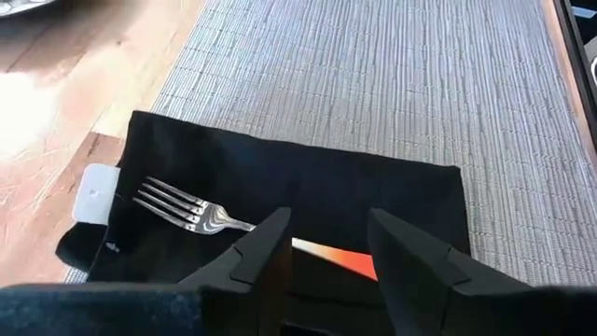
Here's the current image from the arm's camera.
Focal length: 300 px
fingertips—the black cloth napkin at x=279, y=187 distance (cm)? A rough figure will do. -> 10 centimeters
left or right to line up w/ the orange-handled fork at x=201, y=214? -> left
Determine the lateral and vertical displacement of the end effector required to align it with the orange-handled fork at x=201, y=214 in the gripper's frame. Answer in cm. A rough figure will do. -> 7 centimeters to the left and 4 centimeters down
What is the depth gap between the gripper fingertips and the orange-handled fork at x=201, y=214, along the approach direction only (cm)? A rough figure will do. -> 8 centimeters
